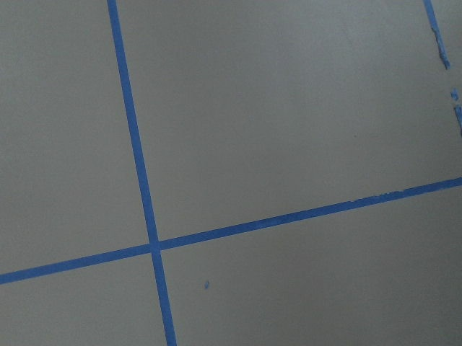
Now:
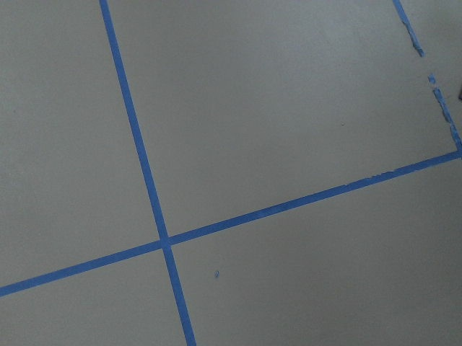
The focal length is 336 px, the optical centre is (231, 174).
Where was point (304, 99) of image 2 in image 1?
[317, 104]
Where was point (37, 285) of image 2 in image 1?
[14, 281]
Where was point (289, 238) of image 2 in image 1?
[286, 252]
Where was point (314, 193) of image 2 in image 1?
[317, 207]
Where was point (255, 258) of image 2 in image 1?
[249, 271]
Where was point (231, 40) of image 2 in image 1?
[244, 30]
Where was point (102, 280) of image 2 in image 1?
[84, 282]
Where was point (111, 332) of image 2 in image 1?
[91, 336]
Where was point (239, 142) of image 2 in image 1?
[243, 145]
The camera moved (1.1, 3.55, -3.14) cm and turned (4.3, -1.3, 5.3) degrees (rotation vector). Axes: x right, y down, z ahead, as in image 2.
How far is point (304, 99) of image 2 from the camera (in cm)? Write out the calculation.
In image 1: (317, 104)
Lens distortion: small
Without the rotation = (317, 104) rotated by (-4.3, 1.3, -5.3) degrees = (318, 122)
Shift in y = 122 - 99 = 23 px
Pixels from centre = 122 - 174 = -52 px
Depth = (focal length * move down - pixels from centre * move ahead) / shift = (336 * 3.55 - (-52) * (-3.14)) / 23 = (1192.8 - 163.28) / 23 = 1029.52 / 23 = 44.8 cm
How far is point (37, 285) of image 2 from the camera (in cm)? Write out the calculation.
In image 1: (14, 281)
Lens distortion: small
Without the rotation = (14, 281) rotated by (-4.3, 1.3, -5.3) degrees = (31, 328)
Shift in y = 328 - 285 = 43 px
Pixels from centre = 328 - 174 = 154 px
Depth = (focal length * move down - pixels from centre * move ahead) / shift = (336 * 3.55 - 154 * (-3.14)) / 43 = (1192.8 - (-483.56)) / 43 = 1676.36 / 43 = 39.0 cm
